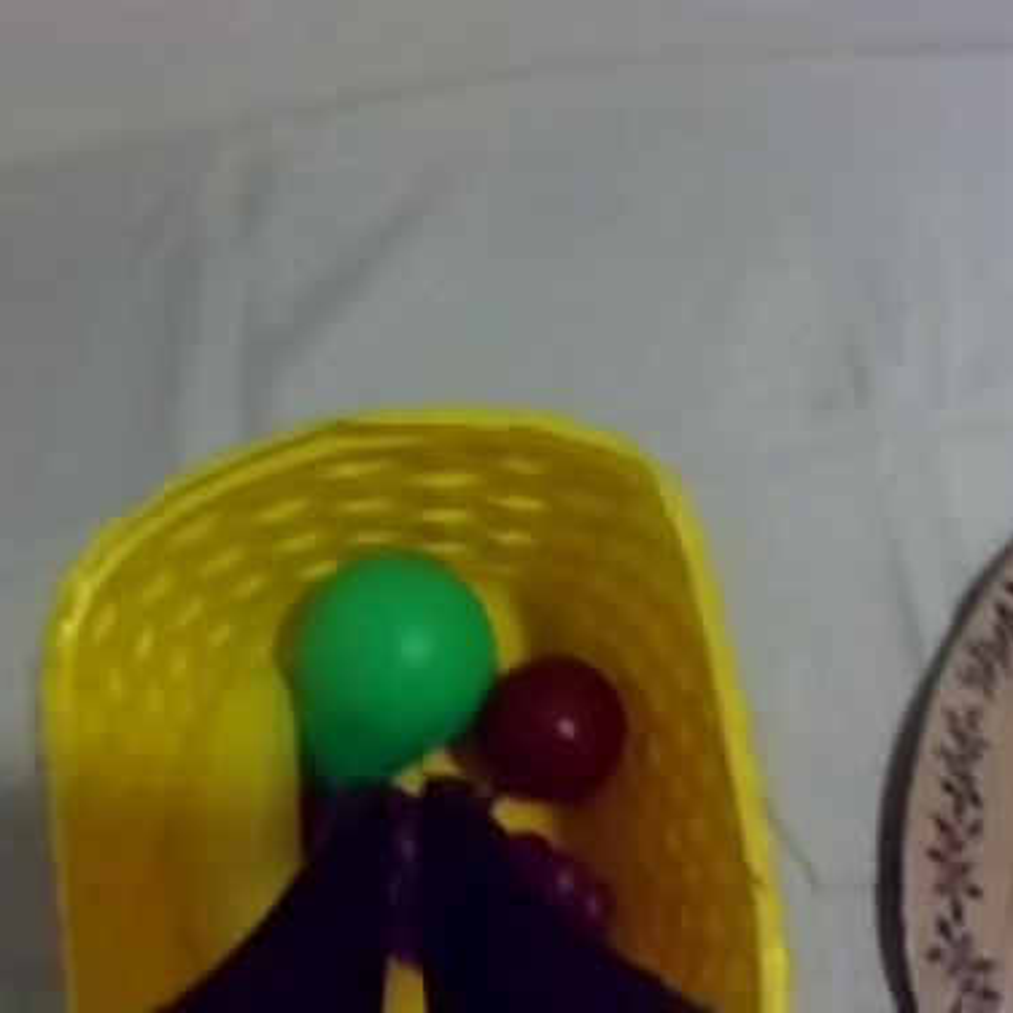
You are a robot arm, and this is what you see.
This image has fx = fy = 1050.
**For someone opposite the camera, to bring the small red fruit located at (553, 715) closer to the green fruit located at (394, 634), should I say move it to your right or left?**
Right.

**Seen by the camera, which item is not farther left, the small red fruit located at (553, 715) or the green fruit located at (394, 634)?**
The small red fruit.

